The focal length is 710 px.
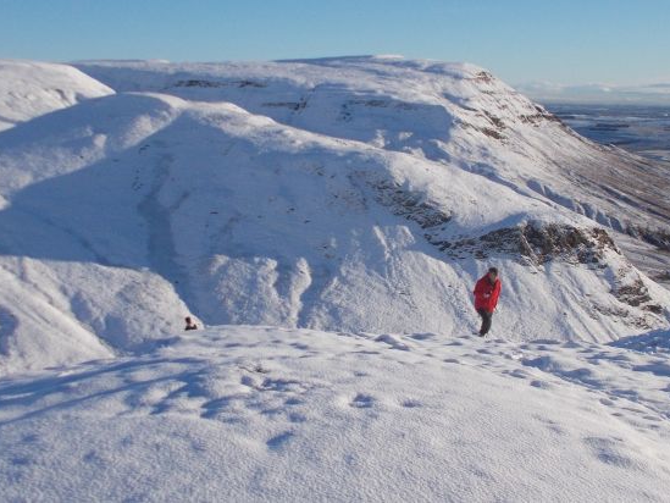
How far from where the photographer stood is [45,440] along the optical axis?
6170 mm

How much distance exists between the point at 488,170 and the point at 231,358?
1867 inches

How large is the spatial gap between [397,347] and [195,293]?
1444cm

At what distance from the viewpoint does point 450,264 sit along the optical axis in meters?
27.9

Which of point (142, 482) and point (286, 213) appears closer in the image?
point (142, 482)

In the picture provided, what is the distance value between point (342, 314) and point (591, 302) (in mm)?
10053

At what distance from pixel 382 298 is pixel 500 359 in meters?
14.2

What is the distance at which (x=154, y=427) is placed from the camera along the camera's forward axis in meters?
6.41

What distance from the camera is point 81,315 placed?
22.1m

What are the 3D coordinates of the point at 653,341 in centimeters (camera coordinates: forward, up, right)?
(1455, -188, 667)

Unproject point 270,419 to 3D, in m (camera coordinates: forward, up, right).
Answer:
(6.74, -1.59, -0.61)

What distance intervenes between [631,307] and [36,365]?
70.6 feet

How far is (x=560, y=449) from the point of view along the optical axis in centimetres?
628

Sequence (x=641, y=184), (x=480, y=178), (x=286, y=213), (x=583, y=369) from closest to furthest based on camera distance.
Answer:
(x=583, y=369) → (x=286, y=213) → (x=480, y=178) → (x=641, y=184)

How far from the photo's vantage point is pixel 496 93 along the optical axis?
3046 inches

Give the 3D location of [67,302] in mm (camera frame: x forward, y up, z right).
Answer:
(22567, -1585, -8349)

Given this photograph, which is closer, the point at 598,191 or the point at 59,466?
the point at 59,466

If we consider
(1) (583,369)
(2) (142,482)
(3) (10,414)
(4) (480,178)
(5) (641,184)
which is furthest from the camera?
(5) (641,184)

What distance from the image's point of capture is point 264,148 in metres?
35.4

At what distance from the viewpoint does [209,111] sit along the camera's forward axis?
40.8 meters

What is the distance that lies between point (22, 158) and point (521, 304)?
22.9m

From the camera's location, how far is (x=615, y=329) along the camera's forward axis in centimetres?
2593
